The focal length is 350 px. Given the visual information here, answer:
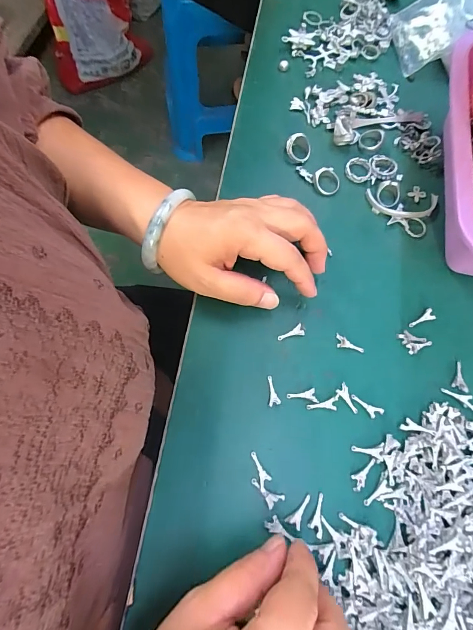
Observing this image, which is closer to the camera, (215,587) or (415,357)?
(215,587)

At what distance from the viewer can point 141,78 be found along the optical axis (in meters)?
1.24

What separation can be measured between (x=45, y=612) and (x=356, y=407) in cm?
19.5

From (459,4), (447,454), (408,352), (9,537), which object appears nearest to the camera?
(9,537)

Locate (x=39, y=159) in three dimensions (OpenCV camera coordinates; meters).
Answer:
(-0.116, -0.096, 0.211)

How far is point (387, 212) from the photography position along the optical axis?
0.29 m

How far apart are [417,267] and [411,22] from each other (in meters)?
0.29

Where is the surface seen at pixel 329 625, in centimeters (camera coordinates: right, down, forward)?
(4.6, 14.3, 18.4)

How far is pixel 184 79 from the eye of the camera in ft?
3.17

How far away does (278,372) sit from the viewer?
0.877 feet

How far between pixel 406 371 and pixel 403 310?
0.157 feet

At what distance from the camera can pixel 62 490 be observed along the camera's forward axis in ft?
0.59

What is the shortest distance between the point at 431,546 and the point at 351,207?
0.25 metres

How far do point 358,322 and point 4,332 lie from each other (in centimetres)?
22.6

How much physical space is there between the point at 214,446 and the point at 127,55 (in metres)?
1.43

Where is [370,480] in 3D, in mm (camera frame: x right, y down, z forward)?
(93, 108, 248)

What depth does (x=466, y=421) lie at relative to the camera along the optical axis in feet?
0.82

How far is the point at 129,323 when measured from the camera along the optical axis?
0.706 ft

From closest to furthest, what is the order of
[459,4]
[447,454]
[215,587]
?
[215,587] → [447,454] → [459,4]

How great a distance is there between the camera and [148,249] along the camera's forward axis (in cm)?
24.7

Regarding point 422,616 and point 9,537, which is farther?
point 422,616

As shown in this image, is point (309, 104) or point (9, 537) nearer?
point (9, 537)

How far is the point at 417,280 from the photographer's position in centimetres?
28.1
